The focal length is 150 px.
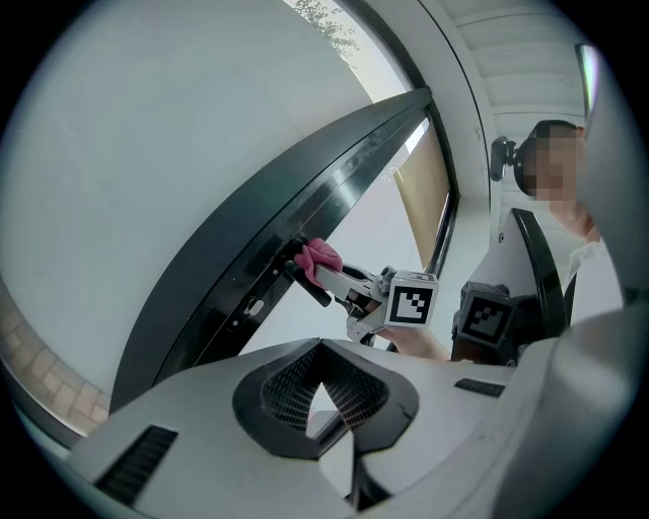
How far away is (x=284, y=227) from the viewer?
0.768 ft

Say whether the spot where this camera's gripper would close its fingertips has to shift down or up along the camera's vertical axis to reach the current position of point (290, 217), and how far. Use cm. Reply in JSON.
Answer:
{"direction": "up", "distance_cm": 11.2}

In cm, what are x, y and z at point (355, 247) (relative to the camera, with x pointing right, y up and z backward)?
(8.5, 1.9, -42.6)

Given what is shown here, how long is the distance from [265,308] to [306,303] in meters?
0.103

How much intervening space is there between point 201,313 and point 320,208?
25.9 centimetres

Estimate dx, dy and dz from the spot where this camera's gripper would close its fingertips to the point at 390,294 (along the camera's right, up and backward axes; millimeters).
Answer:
(81, -1, -86)

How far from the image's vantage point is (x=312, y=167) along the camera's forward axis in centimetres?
24.3

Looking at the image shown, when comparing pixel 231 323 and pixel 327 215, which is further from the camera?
pixel 327 215

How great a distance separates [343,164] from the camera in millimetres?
287

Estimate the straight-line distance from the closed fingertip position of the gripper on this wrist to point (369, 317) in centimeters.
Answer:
13.4

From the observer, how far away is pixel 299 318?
0.328 meters

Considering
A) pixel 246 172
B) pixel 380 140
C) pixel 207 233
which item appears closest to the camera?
pixel 207 233

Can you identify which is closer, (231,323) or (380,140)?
(231,323)

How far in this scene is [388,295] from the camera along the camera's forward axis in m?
0.213

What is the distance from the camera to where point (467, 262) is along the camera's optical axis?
81.6cm

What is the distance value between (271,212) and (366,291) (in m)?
0.182

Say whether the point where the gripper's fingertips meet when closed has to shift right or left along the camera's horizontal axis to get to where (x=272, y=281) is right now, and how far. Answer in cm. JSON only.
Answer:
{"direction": "left", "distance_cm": 9.8}

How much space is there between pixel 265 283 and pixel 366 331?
182 mm

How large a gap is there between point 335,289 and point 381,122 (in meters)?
0.492

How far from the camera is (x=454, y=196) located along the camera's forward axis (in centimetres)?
107.6

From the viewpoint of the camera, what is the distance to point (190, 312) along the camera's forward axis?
0.158 m

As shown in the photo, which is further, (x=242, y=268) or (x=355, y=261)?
(x=355, y=261)

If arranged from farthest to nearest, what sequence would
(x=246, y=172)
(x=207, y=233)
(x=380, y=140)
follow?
(x=380, y=140) → (x=246, y=172) → (x=207, y=233)

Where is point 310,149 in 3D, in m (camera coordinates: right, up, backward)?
(-0.026, 0.187, -0.241)

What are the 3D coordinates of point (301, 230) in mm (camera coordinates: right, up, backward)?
(-41, 42, -262)

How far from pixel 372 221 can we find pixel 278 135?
35.0 cm

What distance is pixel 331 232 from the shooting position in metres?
0.327
